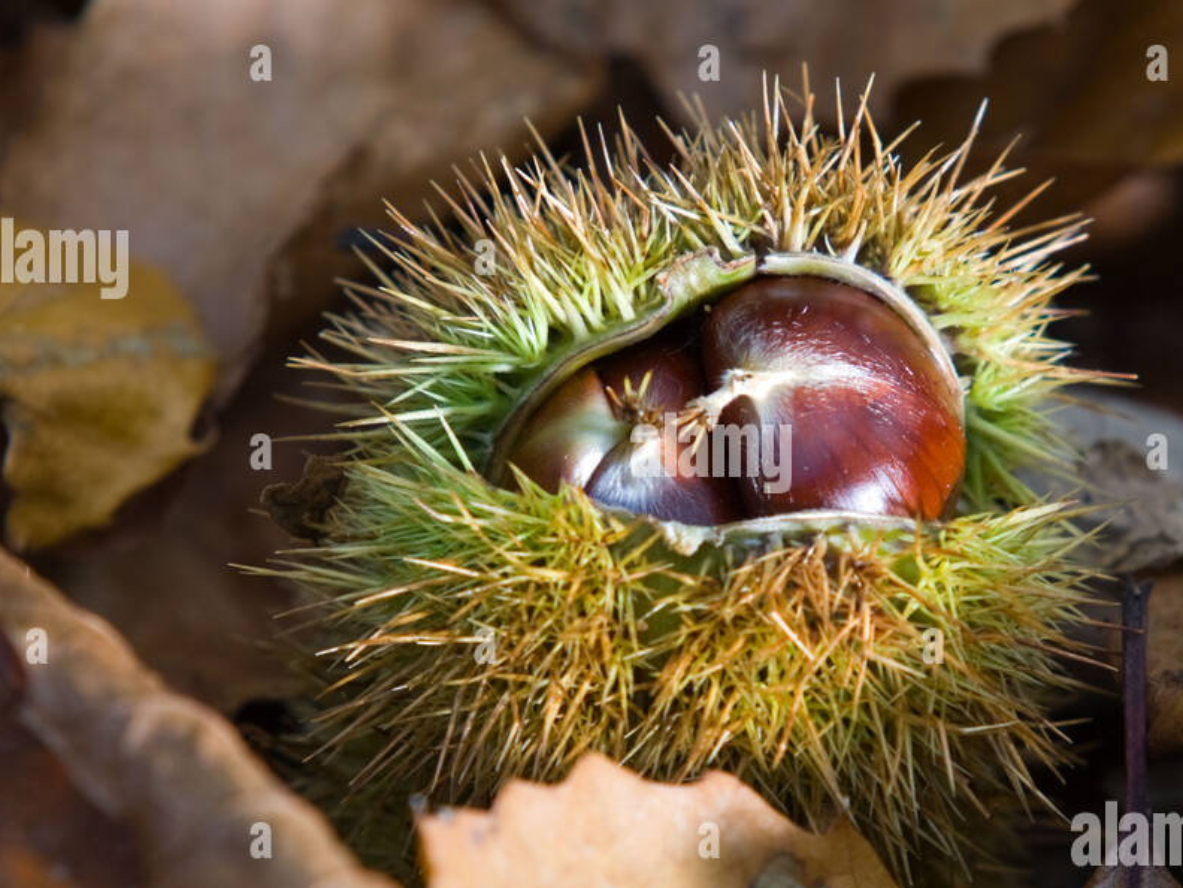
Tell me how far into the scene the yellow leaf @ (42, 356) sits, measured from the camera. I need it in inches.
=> 9.3 inches.
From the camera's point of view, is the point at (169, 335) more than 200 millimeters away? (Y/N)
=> Y.
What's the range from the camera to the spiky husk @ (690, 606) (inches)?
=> 7.4 inches.
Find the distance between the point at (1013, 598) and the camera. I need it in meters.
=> 0.198 meters.
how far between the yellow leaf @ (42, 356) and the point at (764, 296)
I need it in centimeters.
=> 7.6 centimeters.
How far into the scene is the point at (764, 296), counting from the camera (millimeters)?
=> 204 millimeters.
